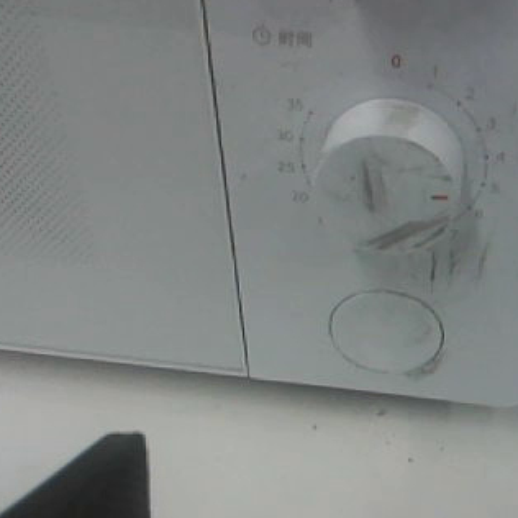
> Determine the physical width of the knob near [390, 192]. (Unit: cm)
About 3.6 cm.
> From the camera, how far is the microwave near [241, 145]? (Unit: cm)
About 21.5 cm.
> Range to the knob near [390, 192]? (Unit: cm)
About 19.8 cm.
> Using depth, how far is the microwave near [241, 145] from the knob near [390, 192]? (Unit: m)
About 0.045 m.
